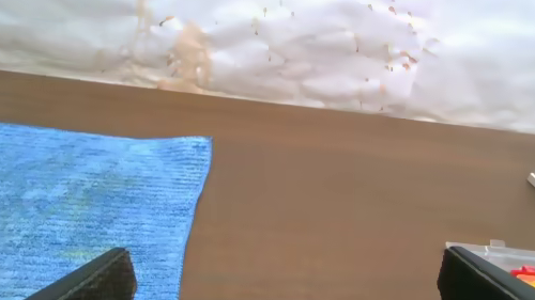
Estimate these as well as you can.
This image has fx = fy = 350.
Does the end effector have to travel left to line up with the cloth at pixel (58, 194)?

yes

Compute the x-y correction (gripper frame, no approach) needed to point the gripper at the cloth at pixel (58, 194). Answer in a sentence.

In gripper coordinates, pointing the fingers straight at the cloth at pixel (58, 194) calls for a shift of 24.1 cm to the left and 13.4 cm down.

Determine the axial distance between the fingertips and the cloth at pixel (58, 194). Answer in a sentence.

Along where the gripper points, the separation between its tips and the cloth at pixel (58, 194) is 20.8 cm.

